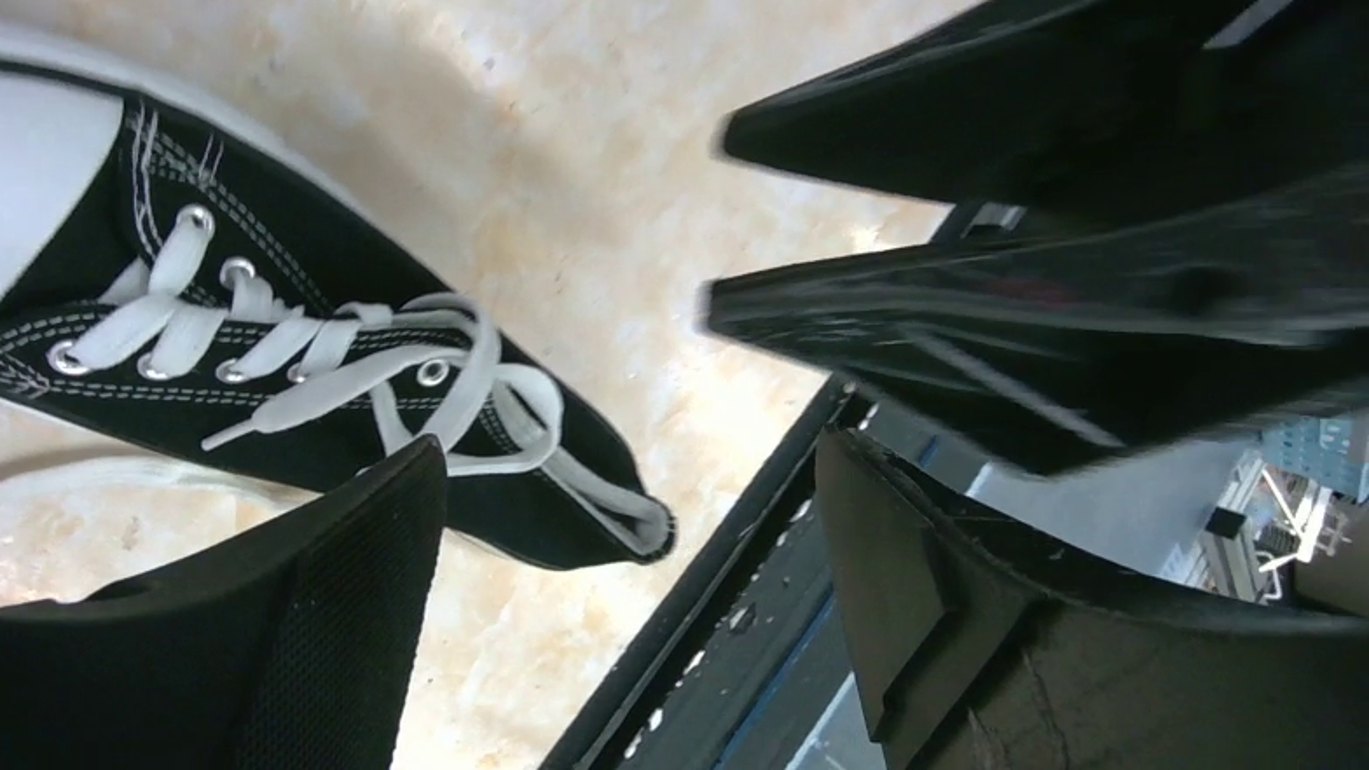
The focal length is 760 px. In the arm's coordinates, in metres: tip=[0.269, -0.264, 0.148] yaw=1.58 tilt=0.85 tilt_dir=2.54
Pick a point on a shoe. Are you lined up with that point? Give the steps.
Shoe: at (152, 285)
Going straight down, the gripper lands at: (487, 371)
Error right in the image ≈ -0.078 m
Error up in the image ≈ 0.028 m
Image right, in the arm's axes = (cos(yaw), sin(yaw)) = (cos(1.58), sin(1.58)) = (-0.009, 1.000)
Image up, in the arm's axes = (-sin(yaw), cos(yaw)) = (-1.000, -0.009)
Move = error right × image right + error up × image up = -0.078 × (-0.009, 1.000) + 0.028 × (-1.000, -0.009) = (-0.027, -0.078) m
New position = tip + move = (0.269, -0.264) + (-0.027, -0.078) = (0.242, -0.342) m
Distance to move = √((-0.027)² + (-0.078)²) = 0.083 m
Lined up (within 0.02 m)? 0.083 ≥ 0.02, so no
